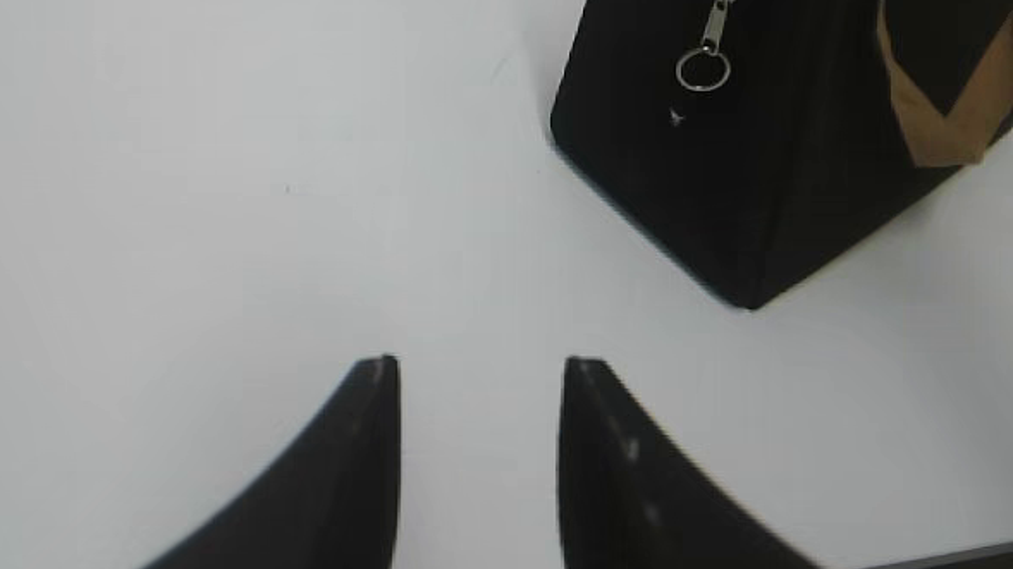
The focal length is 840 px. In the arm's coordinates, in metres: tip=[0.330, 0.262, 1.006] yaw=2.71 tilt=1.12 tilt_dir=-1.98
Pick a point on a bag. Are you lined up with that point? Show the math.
Bag: pixel (774, 85)
Spot straight below the gripper: below the image
Offset right in the image ≈ 0.127 m
Offset up in the image ≈ 0.230 m
Image right, in the arm's axes = (cos(yaw), sin(yaw)) = (cos(2.71), sin(2.71)) = (-0.908, 0.418)
Image up, in the arm's axes = (-sin(yaw), cos(yaw)) = (-0.418, -0.908)
Move = offset right · image right + offset up · image up = 0.127 · (-0.908, 0.418) + 0.230 · (-0.418, -0.908) = (-0.211, -0.156) m
Goal = tip + move = (0.330, 0.262) + (-0.211, -0.156) = (0.119, 0.106) m
Distance to move = √((-0.211)² + (-0.156)²) = 0.262 m
Lined up (within 0.02 m)? 0.262 ≥ 0.02, so no
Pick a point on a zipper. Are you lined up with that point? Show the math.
Zipper: pixel (711, 38)
Spot straight below the gripper: below the image
Offset right in the image ≈ 0.104 m
Offset up in the image ≈ 0.258 m
Image right, in the arm's axes = (cos(yaw), sin(yaw)) = (cos(2.71), sin(2.71)) = (-0.908, 0.418)
Image up, in the arm's axes = (-sin(yaw), cos(yaw)) = (-0.418, -0.908)
Move = offset right · image right + offset up · image up = 0.104 · (-0.908, 0.418) + 0.258 · (-0.418, -0.908) = (-0.202, -0.191) m
Goal = tip + move = (0.330, 0.262) + (-0.202, -0.191) = (0.128, 0.071) m
Distance to move = √((-0.202)² + (-0.191)²) = 0.278 m
Lined up (within 0.02 m)? 0.278 ≥ 0.02, so no
